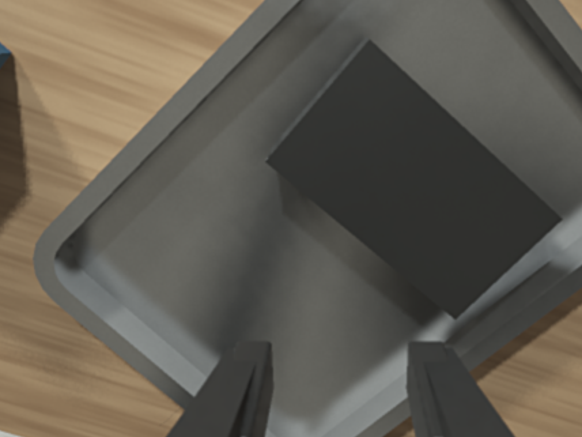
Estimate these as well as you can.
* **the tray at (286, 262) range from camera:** 20.5 centimetres
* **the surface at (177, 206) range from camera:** 20.1 centimetres
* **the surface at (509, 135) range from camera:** 18.5 centimetres
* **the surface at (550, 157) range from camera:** 18.6 centimetres
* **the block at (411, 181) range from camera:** 16.8 centimetres
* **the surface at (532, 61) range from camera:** 17.7 centimetres
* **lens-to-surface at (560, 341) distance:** 21.1 centimetres
